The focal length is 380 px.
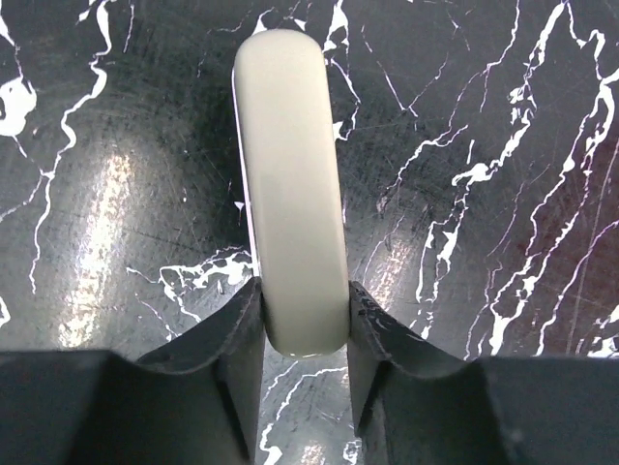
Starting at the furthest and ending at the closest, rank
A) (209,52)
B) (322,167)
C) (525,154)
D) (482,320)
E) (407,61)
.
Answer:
(482,320) > (525,154) > (407,61) > (209,52) > (322,167)

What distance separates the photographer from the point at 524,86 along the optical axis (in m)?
0.178

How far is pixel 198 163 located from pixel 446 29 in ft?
0.390

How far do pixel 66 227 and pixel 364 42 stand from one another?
0.139m

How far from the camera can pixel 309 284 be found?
123 millimetres

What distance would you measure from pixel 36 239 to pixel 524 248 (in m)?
0.235

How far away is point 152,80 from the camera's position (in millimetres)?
137

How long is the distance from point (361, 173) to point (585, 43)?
12.7 cm

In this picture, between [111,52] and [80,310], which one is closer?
[111,52]

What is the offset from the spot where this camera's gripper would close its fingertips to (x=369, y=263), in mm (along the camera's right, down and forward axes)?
(31, -6, 37)

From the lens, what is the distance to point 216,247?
163mm

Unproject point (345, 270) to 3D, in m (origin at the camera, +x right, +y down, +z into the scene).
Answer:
(0.012, 0.012, 0.126)

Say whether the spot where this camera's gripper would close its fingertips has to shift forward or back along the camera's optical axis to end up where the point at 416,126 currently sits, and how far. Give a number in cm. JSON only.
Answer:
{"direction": "forward", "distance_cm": 2.1}

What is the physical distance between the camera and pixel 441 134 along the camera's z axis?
0.174 m

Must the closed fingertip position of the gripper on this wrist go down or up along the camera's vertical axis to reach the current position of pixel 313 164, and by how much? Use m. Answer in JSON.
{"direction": "up", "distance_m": 0.042}

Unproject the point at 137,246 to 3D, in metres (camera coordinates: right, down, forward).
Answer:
(-0.071, 0.004, 0.154)

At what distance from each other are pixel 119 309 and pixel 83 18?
0.110 meters

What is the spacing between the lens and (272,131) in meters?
0.116

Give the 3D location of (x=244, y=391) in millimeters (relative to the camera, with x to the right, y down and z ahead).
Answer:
(-17, 39, 93)

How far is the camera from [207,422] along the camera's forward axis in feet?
0.200

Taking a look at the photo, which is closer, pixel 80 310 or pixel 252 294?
pixel 252 294

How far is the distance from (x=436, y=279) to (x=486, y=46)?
0.372 ft

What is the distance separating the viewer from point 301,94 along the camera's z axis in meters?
0.116

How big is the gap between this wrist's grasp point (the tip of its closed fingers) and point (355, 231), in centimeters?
4.3

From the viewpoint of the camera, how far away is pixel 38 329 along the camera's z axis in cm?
15.4

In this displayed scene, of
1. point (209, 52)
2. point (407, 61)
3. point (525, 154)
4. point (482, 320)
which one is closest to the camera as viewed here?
point (209, 52)

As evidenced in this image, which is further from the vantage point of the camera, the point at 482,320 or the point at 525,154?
the point at 482,320
